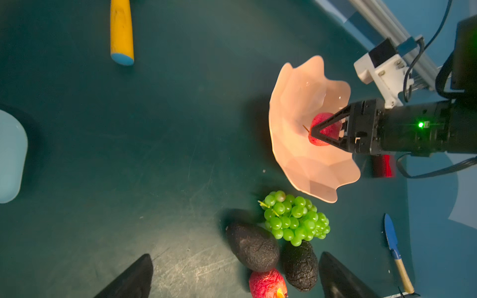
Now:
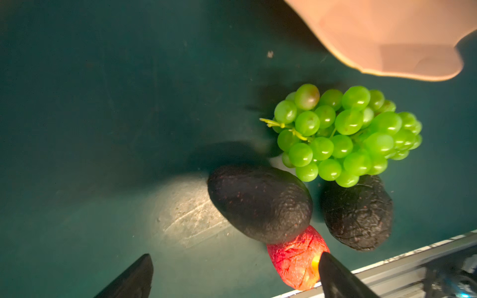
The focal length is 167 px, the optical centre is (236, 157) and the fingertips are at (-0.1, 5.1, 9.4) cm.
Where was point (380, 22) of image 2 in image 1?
[309, 171]
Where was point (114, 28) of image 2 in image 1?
[202, 145]
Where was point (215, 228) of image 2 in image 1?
[219, 263]
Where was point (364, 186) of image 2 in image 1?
[304, 248]
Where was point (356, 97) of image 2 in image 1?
[300, 201]
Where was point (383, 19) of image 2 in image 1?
[310, 170]
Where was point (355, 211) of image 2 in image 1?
[300, 262]
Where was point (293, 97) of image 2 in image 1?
[274, 194]
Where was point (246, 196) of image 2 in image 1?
[251, 238]
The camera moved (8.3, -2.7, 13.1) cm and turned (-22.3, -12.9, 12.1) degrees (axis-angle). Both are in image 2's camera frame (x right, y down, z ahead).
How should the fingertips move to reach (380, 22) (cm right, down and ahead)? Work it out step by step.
Match in image 1: (309, 171)
Lens distortion: small, but non-square pixels can throw off triangulation
Depth: about 15.2 cm
Right of the camera: about 13.1 cm
Down from the camera: about -11.6 cm
Offset = (right, down, depth) - fingertips = (13.1, -11.6, 15.2) - (-0.1, 5.1, 9.4) = (13.2, -16.7, 5.8) cm
Between the fingers? no
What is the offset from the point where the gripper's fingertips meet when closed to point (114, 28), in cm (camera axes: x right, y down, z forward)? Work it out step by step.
Match in image 1: (202, 145)
Lens distortion: small
Without the rotation = (202, 145) rotated by (22.3, 12.9, -12.1) degrees = (230, 80)
Parallax in x = 230 - 114 = 116 px
Pixels from centre = 230 - 236 = -6 px
Depth = (focal length * move right - pixels from centre * move ahead) / parallax = (167 * 8.3 - (-6) * 13.1) / 116 = (1386.1 - (-78.6)) / 116 = 1464.7 / 116 = 12.6 cm
Right of the camera: about -9.2 cm
Down from the camera: about -9.1 cm
Offset = (right, down, depth) - fingertips = (-9.2, -9.1, 12.6) - (-0.1, 5.1, 9.4) = (-9.1, -14.2, 3.2) cm
Between the fingers? no
